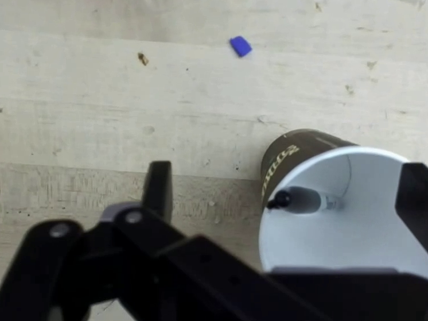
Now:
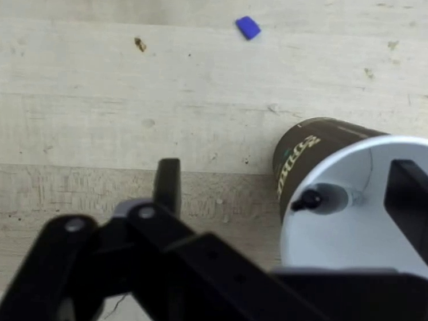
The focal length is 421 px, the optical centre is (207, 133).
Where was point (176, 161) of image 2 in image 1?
[167, 165]
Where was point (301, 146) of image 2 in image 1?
[283, 154]
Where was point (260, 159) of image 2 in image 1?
[249, 166]
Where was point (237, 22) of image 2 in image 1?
[230, 41]
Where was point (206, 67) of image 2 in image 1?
[202, 81]
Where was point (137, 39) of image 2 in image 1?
[140, 54]
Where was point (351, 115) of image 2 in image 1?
[333, 128]
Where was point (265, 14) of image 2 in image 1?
[256, 34]
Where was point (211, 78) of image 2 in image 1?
[206, 91]
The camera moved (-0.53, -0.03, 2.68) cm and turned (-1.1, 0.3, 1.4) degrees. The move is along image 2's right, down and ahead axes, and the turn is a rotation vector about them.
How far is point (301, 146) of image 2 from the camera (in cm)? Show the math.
Match in image 1: (283, 154)
Lens distortion: small
Without the rotation = (283, 154) rotated by (1.1, -0.3, -1.4) degrees = (281, 144)
Disparity in x = 281 - 301 = -20 px
Pixels from centre = 281 - 207 = 74 px
Depth = (focal length * move right - pixels from centre * move ahead) / disparity = (421 * (-0.53) - 74 * 2.68) / (-20) = (-223.13 - 198.32) / (-20) = -421.45 / (-20) = 21.1 cm
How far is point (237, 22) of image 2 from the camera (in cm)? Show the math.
Match in image 1: (230, 41)
Lens distortion: small
Without the rotation = (230, 41) rotated by (1.1, -0.3, -1.4) degrees = (226, 32)
Disparity in x = 226 - 237 = -11 px
Pixels from centre = 226 - 207 = 19 px
Depth = (focal length * move right - pixels from centre * move ahead) / disparity = (421 * (-0.53) - 19 * 2.68) / (-11) = (-223.13 - 50.92) / (-11) = -274.05 / (-11) = 24.9 cm
